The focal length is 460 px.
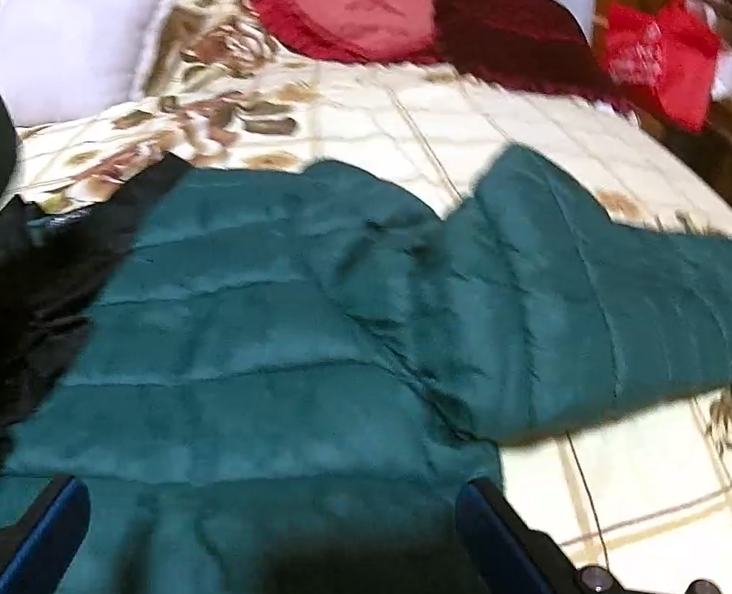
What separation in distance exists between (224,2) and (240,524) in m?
0.98

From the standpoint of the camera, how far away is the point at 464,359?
0.17m

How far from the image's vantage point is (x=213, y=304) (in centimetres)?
20.9

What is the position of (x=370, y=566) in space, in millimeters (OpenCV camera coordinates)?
(5, 84, 125)

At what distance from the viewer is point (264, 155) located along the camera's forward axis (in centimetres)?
39.4

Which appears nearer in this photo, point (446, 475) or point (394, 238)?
point (446, 475)

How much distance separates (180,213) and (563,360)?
22.8cm

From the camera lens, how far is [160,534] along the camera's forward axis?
12.4 centimetres

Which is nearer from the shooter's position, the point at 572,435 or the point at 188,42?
the point at 572,435

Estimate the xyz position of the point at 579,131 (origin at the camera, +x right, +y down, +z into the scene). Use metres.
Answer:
(0.288, -0.219, 0.523)

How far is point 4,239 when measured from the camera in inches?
9.39

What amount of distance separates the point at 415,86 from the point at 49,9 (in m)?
0.62

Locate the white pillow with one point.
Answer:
[83, 39]

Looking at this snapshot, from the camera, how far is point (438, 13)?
0.81m

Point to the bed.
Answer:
(659, 512)

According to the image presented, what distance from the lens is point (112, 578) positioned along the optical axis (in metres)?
0.11

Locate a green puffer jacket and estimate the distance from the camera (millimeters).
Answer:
(260, 379), 176 millimeters

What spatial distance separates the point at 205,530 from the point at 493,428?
0.11 m

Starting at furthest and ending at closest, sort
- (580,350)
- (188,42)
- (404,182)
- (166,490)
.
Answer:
(188,42), (404,182), (580,350), (166,490)

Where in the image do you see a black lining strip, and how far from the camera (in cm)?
(46,320), 18.9 cm

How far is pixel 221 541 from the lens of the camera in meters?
0.13
